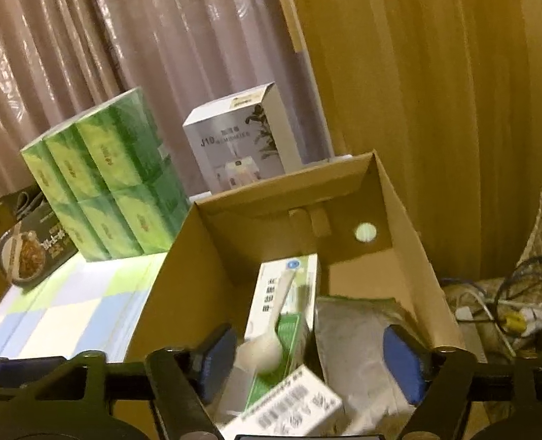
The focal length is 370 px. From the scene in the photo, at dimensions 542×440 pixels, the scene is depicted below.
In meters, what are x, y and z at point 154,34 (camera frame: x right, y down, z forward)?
(-0.483, -0.751, 1.368)

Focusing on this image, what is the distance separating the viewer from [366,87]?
644mm

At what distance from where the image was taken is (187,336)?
12.77 inches

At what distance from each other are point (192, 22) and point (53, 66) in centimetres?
65.0

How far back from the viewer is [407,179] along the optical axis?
0.732 m

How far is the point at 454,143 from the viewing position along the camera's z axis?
68.5 cm

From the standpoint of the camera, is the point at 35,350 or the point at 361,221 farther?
the point at 35,350

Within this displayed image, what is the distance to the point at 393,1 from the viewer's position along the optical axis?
1.832 ft

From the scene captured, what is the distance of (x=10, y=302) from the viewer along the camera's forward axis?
0.663 metres

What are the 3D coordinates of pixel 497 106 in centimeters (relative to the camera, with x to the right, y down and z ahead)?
(44.2, -23.5, 63.7)

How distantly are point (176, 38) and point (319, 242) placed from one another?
1258 millimetres

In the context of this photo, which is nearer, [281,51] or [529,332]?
[529,332]

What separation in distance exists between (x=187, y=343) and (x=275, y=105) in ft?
1.260

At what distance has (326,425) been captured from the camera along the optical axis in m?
0.205

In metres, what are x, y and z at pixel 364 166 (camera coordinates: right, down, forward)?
(0.097, -0.057, 0.387)

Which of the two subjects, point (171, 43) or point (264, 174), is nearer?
point (264, 174)

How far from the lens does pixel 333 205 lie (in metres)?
0.414

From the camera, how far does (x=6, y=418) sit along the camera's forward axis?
0.174 feet

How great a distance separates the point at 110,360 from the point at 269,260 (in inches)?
9.51

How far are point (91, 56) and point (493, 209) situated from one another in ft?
4.984

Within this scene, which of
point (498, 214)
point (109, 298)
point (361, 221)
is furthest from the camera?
point (498, 214)

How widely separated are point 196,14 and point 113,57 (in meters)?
0.384

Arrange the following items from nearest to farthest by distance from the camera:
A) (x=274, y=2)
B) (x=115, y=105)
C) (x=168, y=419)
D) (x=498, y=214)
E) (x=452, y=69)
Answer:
(x=168, y=419)
(x=115, y=105)
(x=452, y=69)
(x=498, y=214)
(x=274, y=2)
